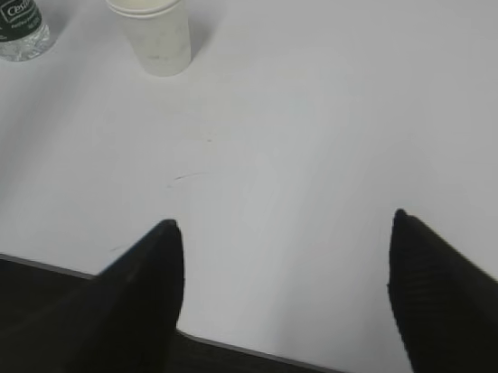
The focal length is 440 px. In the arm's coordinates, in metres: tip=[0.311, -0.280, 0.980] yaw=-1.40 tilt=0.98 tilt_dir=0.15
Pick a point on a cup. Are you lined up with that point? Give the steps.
Cup: pixel (152, 19)
Spot straight below the gripper: (274, 358)
Error right in the image ≈ -0.108 m
Error up in the image ≈ 0.265 m
Image right, in the arm's axes = (cos(yaw), sin(yaw)) = (cos(-1.40), sin(-1.40)) = (0.170, -0.985)
Image up, in the arm's axes = (-sin(yaw), cos(yaw)) = (0.985, 0.170)
Move = error right · image right + error up · image up = -0.108 · (0.170, -0.985) + 0.265 · (0.985, 0.170) = (0.243, 0.151) m
Target = tip + move = (0.311, -0.280) + (0.243, 0.151) = (0.554, -0.129) m
Length of the move = √(0.243² + 0.151²) = 0.286 m
Lined up (within 0.02 m)? 0.286 ≥ 0.02, so no
